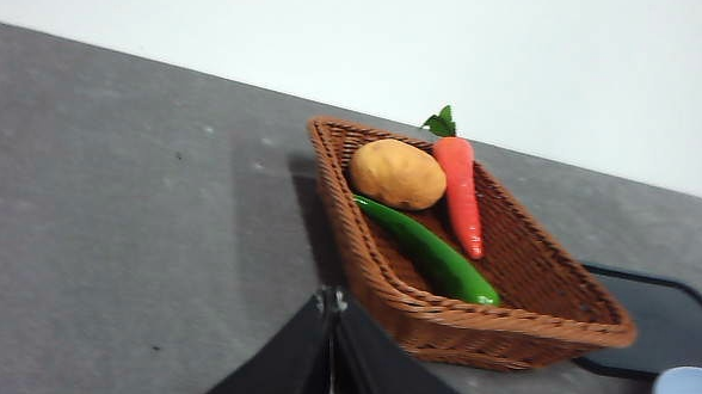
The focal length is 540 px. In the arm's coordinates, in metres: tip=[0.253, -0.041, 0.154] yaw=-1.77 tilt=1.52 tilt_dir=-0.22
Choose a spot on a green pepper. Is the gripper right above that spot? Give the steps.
Green pepper: pixel (428, 251)
Spot straight below the gripper: below the picture
Offset right in the picture ~ 0.111 m
Offset up in the picture ~ 0.252 m
Picture right, in the arm's axes = (cos(yaw), sin(yaw)) = (cos(-1.77), sin(-1.77)) = (-0.198, -0.980)
Picture up, in the arm's axes = (-sin(yaw), cos(yaw)) = (0.980, -0.198)
Move = offset right * picture right + offset up * picture up = 0.111 * (-0.198, -0.980) + 0.252 * (0.980, -0.198) = (0.225, -0.159) m
New position = tip + move = (0.253, -0.041) + (0.225, -0.159) = (0.478, -0.200) m
Distance to move = sqrt(0.225**2 + (-0.159)**2) = 0.276 m
Lined up (within 0.02 m)? 0.276 >= 0.02, so no
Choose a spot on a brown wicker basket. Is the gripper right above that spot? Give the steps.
Brown wicker basket: pixel (561, 322)
Spot straight below the gripper: below the picture
Offset right in the picture ~ 0.172 m
Offset up in the picture ~ 0.159 m
Picture right, in the arm's axes = (cos(yaw), sin(yaw)) = (cos(-1.77), sin(-1.77)) = (-0.198, -0.980)
Picture up, in the arm's axes = (-sin(yaw), cos(yaw)) = (0.980, -0.198)
Move = offset right * picture right + offset up * picture up = 0.172 * (-0.198, -0.980) + 0.159 * (0.980, -0.198) = (0.122, -0.200) m
New position = tip + move = (0.253, -0.041) + (0.122, -0.200) = (0.375, -0.241) m
Distance to move = sqrt(0.122**2 + (-0.200)**2) = 0.234 m
Lined up (within 0.02 m)? 0.234 >= 0.02, so no
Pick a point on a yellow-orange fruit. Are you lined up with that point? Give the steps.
Yellow-orange fruit: pixel (396, 173)
Spot straight below the gripper: below the picture
Offset right in the picture ~ 0.089 m
Offset up in the picture ~ 0.346 m
Picture right, in the arm's axes = (cos(yaw), sin(yaw)) = (cos(-1.77), sin(-1.77)) = (-0.198, -0.980)
Picture up, in the arm's axes = (-sin(yaw), cos(yaw)) = (0.980, -0.198)
Move = offset right * picture right + offset up * picture up = 0.089 * (-0.198, -0.980) + 0.346 * (0.980, -0.198) = (0.321, -0.156) m
New position = tip + move = (0.253, -0.041) + (0.321, -0.156) = (0.574, -0.197) m
Distance to move = sqrt(0.321**2 + (-0.156)**2) = 0.357 m
Lined up (within 0.02 m)? 0.357 >= 0.02, so no
